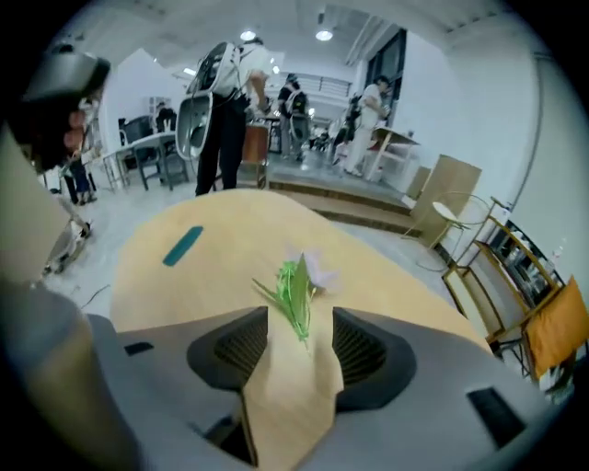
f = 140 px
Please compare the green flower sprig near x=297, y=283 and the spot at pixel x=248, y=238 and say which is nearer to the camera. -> the green flower sprig near x=297, y=283
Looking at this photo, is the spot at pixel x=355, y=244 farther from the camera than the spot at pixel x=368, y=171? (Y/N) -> N
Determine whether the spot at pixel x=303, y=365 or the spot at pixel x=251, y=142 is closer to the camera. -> the spot at pixel x=303, y=365
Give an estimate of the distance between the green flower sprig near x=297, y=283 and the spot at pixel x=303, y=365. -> about 9.4 centimetres
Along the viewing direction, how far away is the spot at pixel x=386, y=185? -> about 183.1 centimetres
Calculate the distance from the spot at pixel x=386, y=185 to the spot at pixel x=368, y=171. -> about 39.1 centimetres
